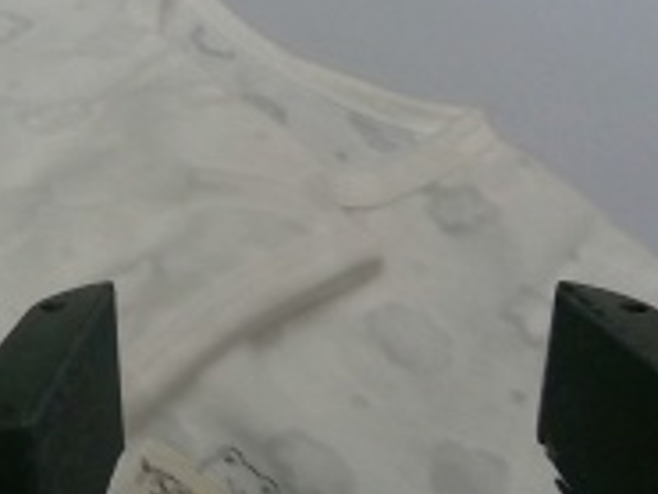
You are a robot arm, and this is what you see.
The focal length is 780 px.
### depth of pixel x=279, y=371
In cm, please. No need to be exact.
It's 17 cm away.

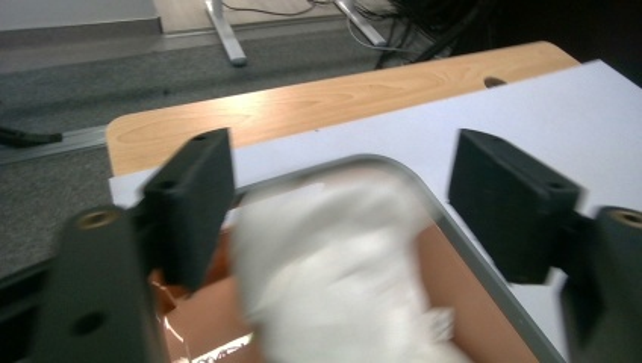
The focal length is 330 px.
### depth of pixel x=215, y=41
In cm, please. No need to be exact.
It's 149 cm away.

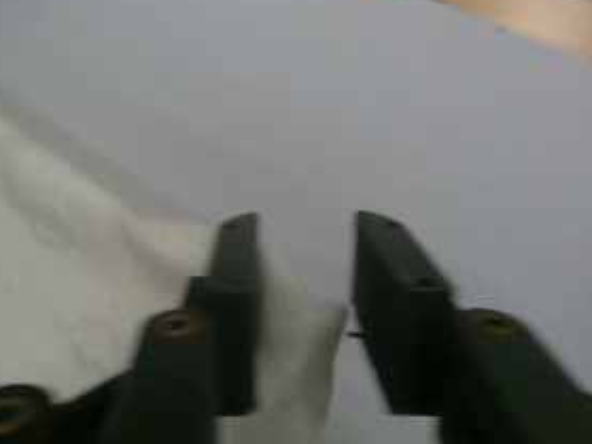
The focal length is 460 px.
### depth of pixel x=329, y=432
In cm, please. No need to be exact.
It's 14 cm away.

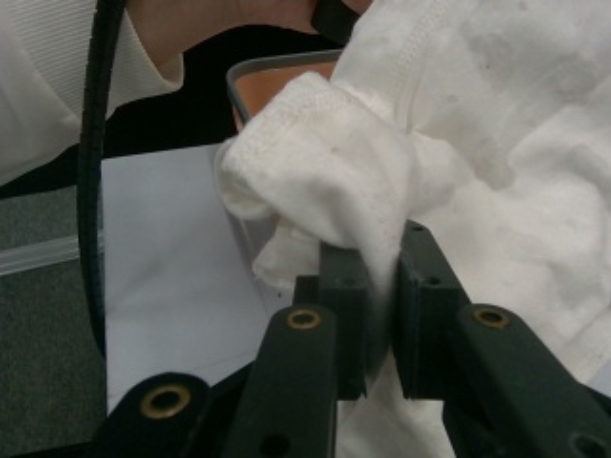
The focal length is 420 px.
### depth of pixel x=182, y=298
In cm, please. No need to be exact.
It's 31 cm away.

